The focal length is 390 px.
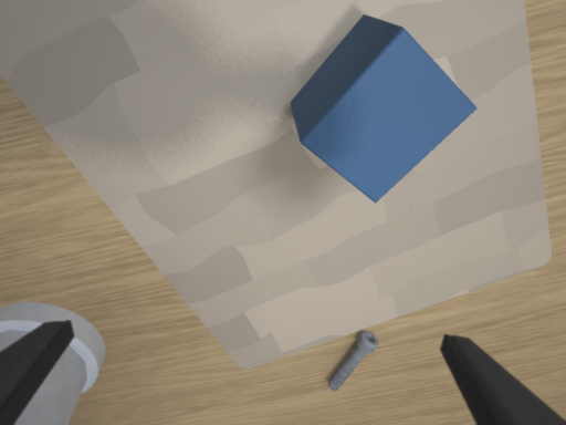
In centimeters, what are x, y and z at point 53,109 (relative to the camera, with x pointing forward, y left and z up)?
(21.1, 12.4, 5.6)

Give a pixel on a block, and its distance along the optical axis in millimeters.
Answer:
(377,106), 155 millimeters

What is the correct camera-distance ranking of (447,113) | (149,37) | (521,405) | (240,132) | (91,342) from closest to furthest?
1. (521,405)
2. (447,113)
3. (149,37)
4. (240,132)
5. (91,342)

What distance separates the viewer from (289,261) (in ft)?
0.895

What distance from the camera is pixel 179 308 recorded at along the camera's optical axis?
11.42 inches

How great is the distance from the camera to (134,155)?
227 mm

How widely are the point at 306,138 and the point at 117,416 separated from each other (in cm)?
33.2

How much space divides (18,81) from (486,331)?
369mm

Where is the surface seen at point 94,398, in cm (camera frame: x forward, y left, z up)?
(33.9, 16.5, -16.3)

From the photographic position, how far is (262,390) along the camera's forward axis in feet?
1.134

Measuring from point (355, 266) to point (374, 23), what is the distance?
0.532 ft

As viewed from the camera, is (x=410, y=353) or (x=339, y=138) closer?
(x=339, y=138)

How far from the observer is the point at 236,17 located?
0.631ft

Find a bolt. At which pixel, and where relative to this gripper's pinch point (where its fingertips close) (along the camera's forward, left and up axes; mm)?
[354,358], offset (234, -62, -92)

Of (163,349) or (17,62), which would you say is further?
(163,349)

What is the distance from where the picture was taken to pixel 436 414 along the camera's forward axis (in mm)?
380

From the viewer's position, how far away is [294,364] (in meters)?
0.330

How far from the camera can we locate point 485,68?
21.2 centimetres

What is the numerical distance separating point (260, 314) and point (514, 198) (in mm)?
196
